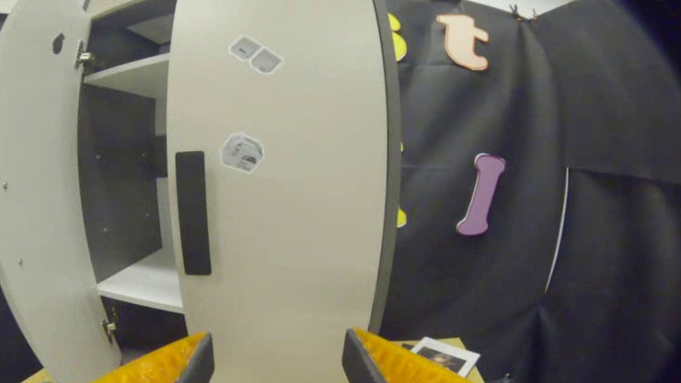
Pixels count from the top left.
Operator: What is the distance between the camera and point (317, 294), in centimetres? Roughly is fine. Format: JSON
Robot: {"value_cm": 30}
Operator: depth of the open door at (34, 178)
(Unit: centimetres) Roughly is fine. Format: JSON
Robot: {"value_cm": 25}
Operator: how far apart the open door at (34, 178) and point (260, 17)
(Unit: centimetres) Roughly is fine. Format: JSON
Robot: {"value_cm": 40}
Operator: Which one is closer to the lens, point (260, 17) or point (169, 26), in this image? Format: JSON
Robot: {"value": "point (260, 17)"}
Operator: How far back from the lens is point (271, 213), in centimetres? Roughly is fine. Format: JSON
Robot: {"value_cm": 28}
